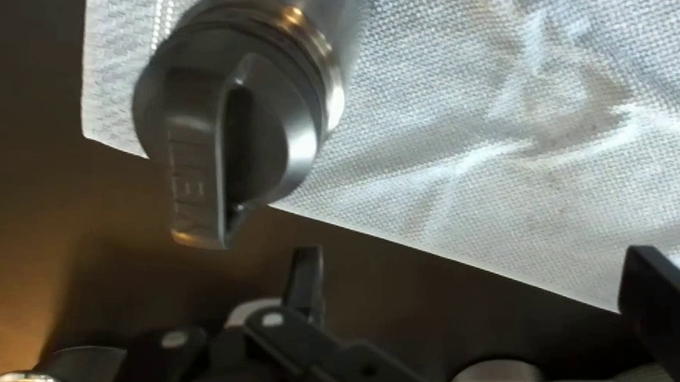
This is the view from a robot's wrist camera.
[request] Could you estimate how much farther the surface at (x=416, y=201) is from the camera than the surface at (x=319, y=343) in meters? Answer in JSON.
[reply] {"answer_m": 0.398}
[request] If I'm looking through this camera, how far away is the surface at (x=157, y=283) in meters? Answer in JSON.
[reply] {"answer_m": 0.597}
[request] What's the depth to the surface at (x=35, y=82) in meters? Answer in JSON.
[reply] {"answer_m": 0.497}
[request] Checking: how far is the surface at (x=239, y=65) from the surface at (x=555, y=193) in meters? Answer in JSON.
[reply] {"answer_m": 0.367}
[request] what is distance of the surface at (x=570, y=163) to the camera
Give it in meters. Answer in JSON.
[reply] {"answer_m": 0.468}
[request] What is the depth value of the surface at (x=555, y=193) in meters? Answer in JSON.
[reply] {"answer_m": 0.483}
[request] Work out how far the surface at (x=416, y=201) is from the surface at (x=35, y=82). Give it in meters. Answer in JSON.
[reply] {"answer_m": 0.346}
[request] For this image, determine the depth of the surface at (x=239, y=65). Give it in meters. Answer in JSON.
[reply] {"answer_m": 0.199}
